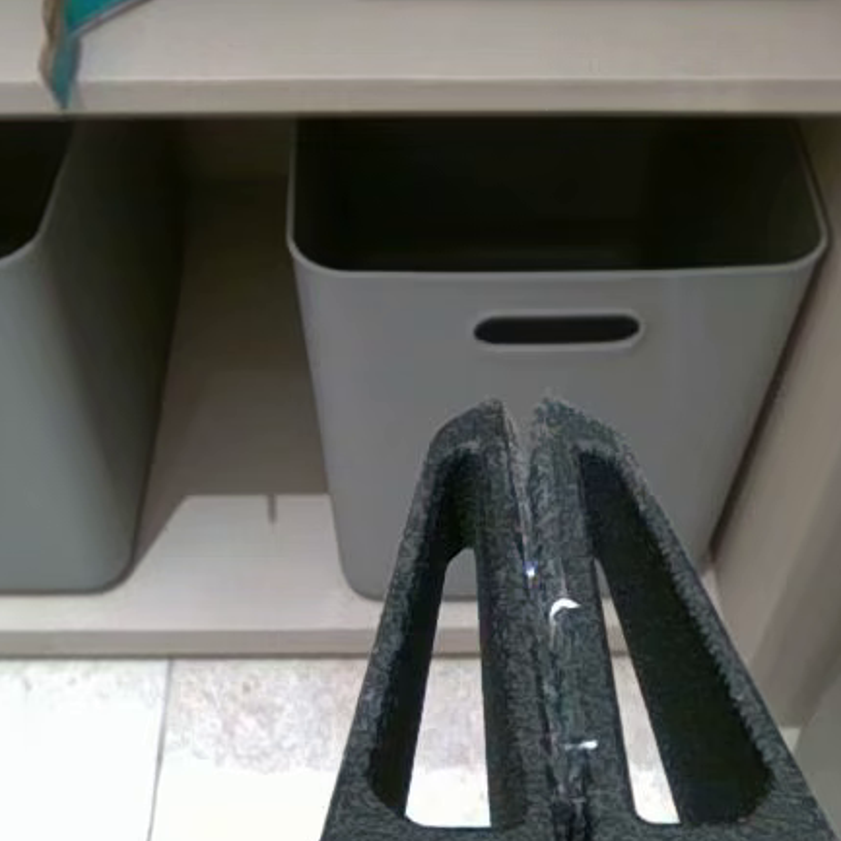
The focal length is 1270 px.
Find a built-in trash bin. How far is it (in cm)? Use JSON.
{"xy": [624, 214], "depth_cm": 86.2}
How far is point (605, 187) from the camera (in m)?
0.845
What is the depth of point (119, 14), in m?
0.521
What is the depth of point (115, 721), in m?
0.817
